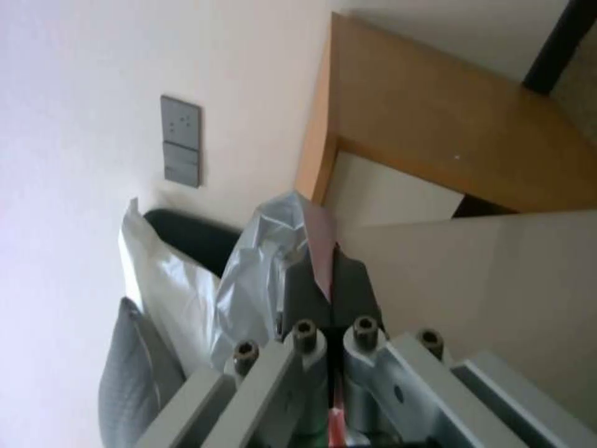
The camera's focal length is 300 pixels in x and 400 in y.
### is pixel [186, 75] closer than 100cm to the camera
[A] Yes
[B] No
A

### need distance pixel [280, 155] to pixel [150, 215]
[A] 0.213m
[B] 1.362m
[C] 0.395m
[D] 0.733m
C

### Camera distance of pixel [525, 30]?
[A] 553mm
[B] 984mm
A

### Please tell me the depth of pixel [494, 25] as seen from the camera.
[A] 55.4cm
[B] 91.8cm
A

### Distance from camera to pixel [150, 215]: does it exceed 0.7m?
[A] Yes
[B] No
A

